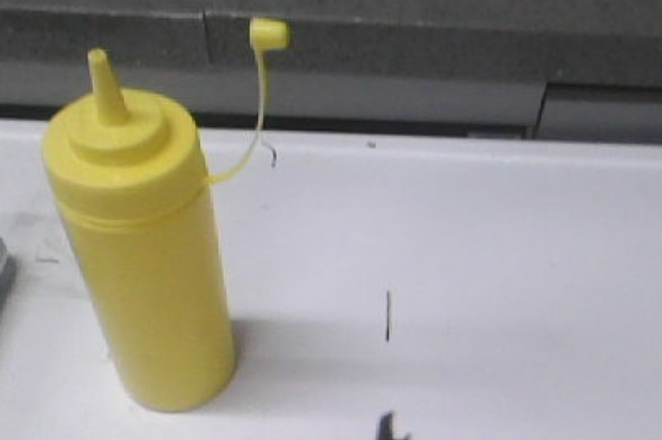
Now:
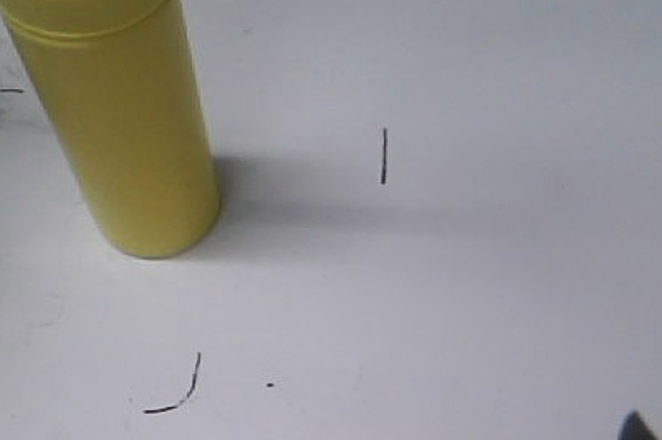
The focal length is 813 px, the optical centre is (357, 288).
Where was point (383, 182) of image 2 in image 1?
[387, 340]
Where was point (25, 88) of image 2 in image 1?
[62, 259]
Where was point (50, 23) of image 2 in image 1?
[98, 212]
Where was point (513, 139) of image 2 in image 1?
[505, 302]
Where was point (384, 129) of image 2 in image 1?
[388, 292]
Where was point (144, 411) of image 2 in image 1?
out of view
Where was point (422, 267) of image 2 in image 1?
[423, 421]
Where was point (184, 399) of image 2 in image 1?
out of view
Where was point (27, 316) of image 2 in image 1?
out of view
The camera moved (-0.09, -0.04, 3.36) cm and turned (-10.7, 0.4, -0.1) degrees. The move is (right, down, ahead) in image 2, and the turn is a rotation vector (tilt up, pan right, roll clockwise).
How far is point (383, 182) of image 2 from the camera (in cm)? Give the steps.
Match in image 1: (387, 340)
Lens distortion: small
Corrected for the turn = (387, 340) rotated by (10.7, -0.4, 0.1) degrees = (381, 188)
Disparity in y = 188 - 182 = 6 px, too small to triangulate
Depth ≈ 43.3 cm
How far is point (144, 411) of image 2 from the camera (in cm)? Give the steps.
Match in image 1: out of view, so can't triangulate
Depth ≈ 36.5 cm
